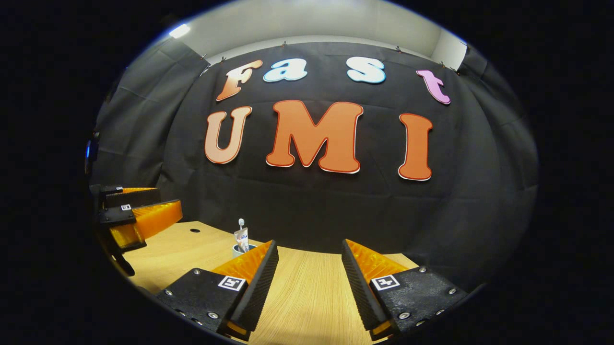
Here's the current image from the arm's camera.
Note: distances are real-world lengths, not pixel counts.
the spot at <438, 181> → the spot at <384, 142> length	31.1cm
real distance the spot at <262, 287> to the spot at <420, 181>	64.1cm
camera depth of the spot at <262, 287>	7.5cm
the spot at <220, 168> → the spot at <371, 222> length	74.4cm
